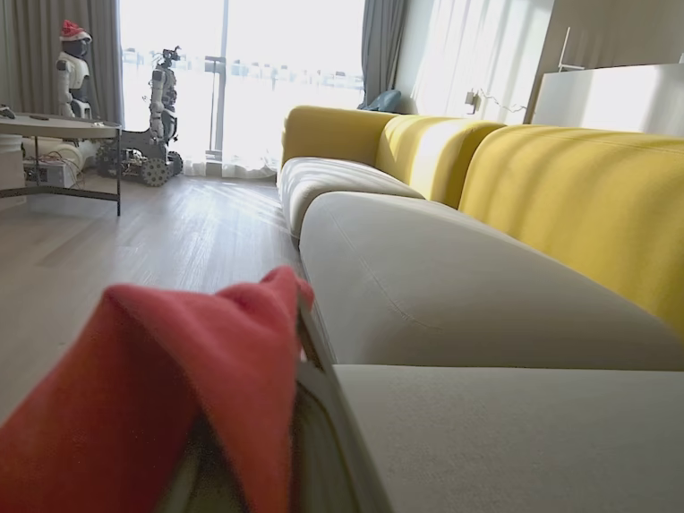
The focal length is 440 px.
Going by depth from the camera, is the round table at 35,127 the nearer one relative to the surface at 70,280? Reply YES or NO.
NO
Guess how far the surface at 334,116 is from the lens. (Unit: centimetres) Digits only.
292.1
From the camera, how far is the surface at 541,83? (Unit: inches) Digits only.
78.3
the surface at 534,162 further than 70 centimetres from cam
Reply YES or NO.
YES
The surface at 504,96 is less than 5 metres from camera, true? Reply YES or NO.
YES
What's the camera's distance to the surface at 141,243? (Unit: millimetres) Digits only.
1926
